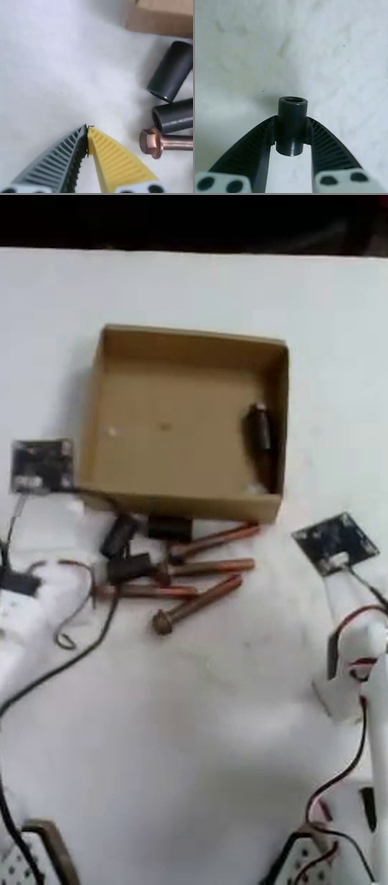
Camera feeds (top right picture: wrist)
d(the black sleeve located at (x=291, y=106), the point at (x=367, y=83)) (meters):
0.063
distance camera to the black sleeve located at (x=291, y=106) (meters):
0.115
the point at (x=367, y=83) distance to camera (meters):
0.137
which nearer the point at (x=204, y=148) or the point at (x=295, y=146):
point at (x=295, y=146)
